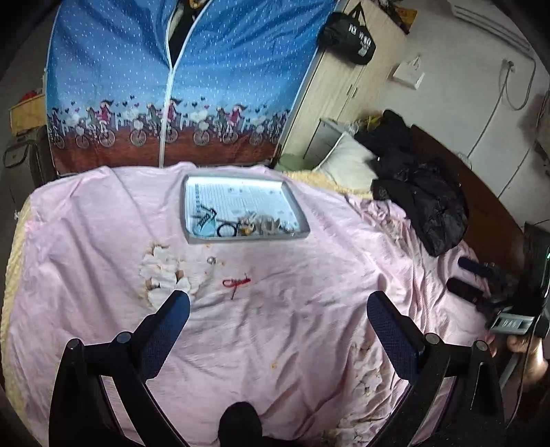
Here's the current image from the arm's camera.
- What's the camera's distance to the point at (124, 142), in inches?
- roughly 35.0in
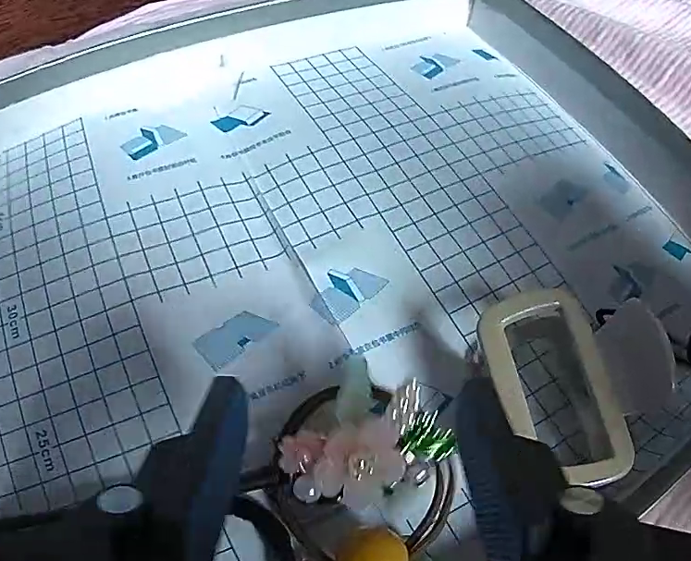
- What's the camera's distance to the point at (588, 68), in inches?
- roughly 9.9in
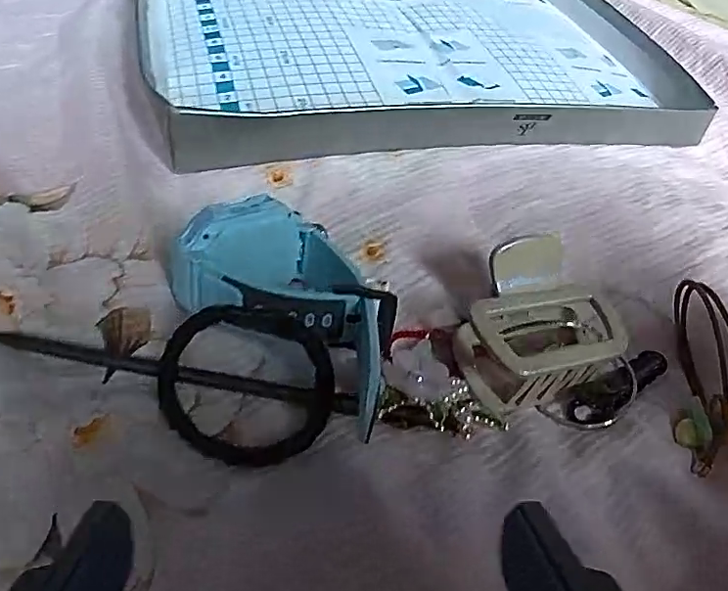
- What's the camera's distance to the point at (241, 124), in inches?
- roughly 10.3in
